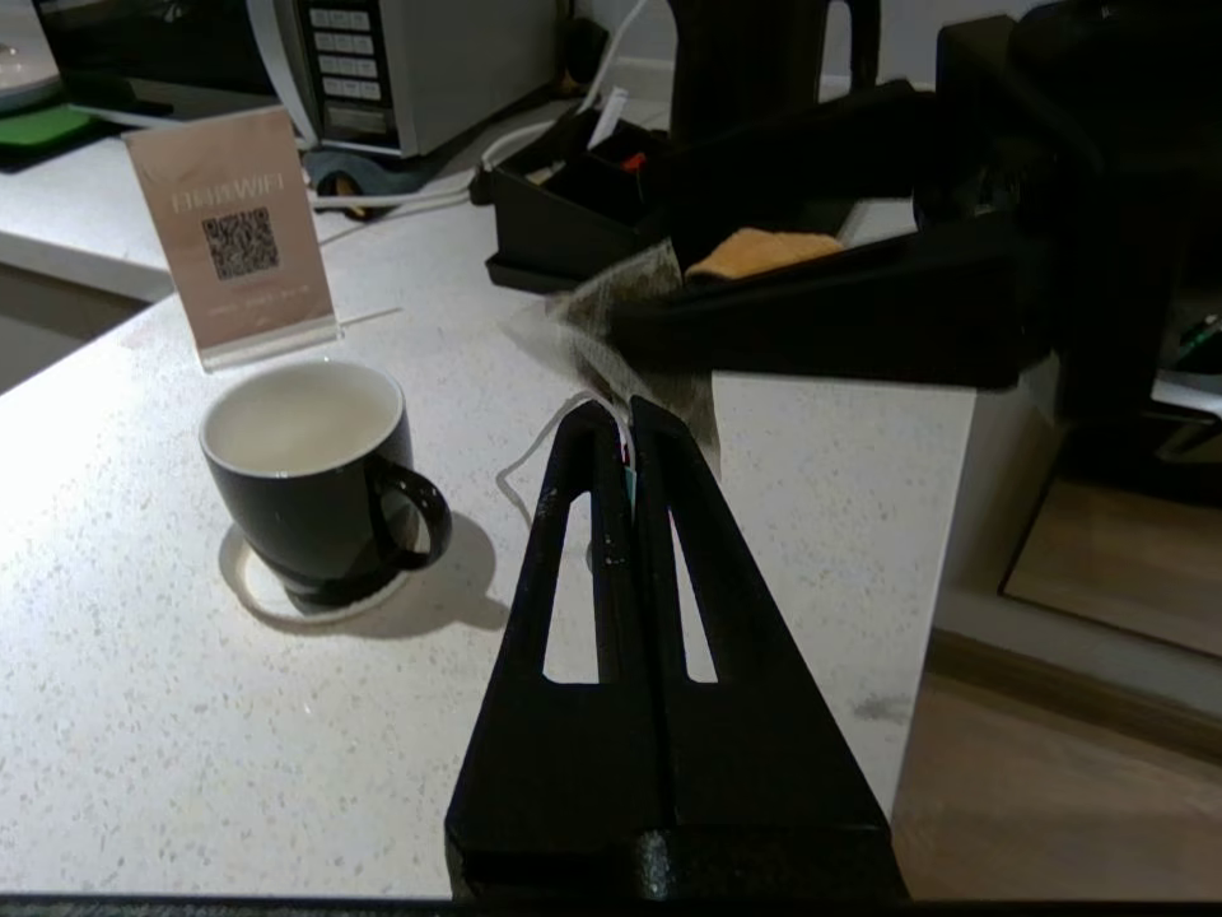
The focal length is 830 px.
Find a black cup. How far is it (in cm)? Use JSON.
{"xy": [302, 437], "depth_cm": 40.0}
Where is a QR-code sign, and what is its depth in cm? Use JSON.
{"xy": [239, 233], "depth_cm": 55.1}
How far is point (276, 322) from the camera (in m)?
0.59
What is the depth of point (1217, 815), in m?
1.06
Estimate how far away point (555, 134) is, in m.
0.66
